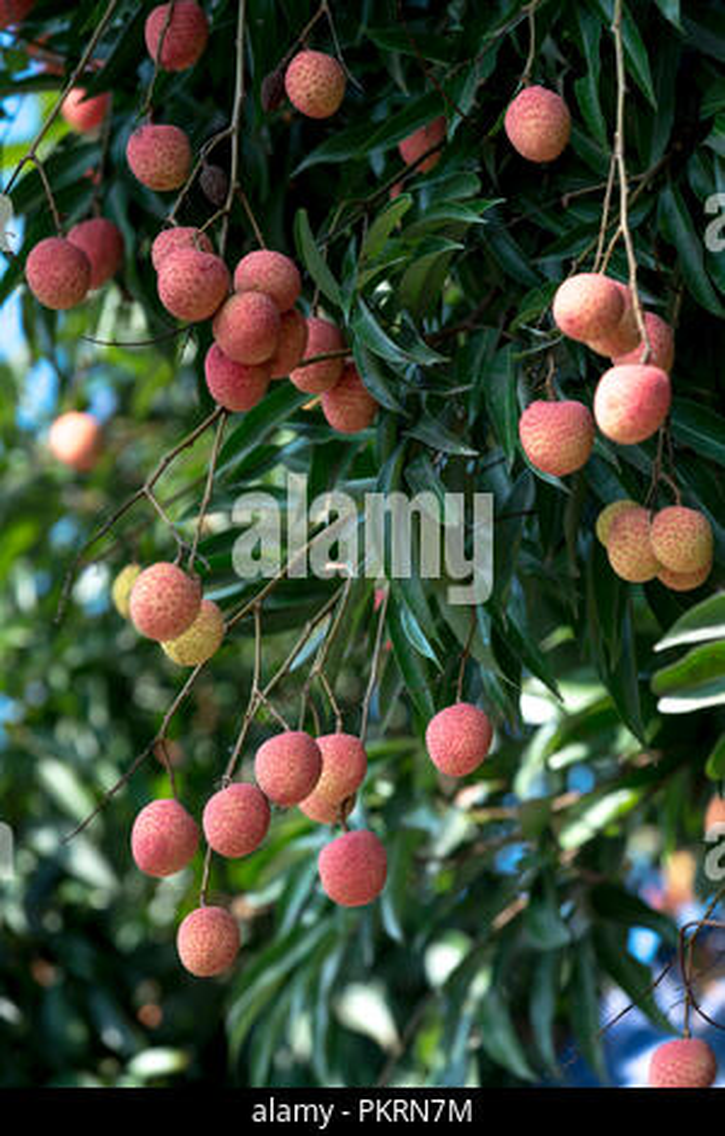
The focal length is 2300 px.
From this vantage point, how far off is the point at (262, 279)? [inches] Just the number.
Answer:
39.8
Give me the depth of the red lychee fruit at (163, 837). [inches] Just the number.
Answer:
40.0
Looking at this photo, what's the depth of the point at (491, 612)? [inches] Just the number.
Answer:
44.3
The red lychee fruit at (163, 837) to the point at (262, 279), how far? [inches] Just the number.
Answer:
9.8
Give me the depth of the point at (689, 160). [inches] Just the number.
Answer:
44.3
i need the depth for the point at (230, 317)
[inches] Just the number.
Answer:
39.4
